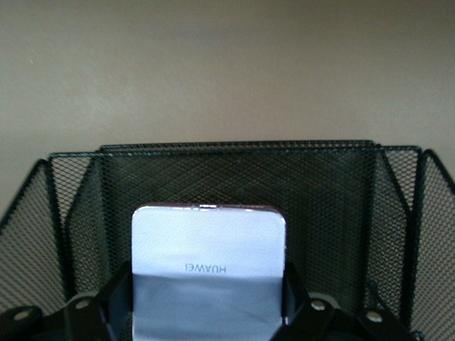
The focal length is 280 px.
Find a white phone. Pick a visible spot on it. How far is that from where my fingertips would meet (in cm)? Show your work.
Where the fingertips would meet: at (211, 271), depth ≈ 16.4 cm
White phone: at (207, 262), depth ≈ 13.3 cm
Ahead = object depth - fingertip depth = 13.3 - 16.4 = -3.1 cm
Right of the fingertips ≈ 0.0 cm
Down from the fingertips ≈ -1.6 cm
Total distance = √(ahead² + right² + down²) = √((-3.1)² + 0.0² + (-1.6)²) = 3.5 cm
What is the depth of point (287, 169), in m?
0.24
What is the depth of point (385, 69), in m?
0.23
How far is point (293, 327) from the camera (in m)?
0.09
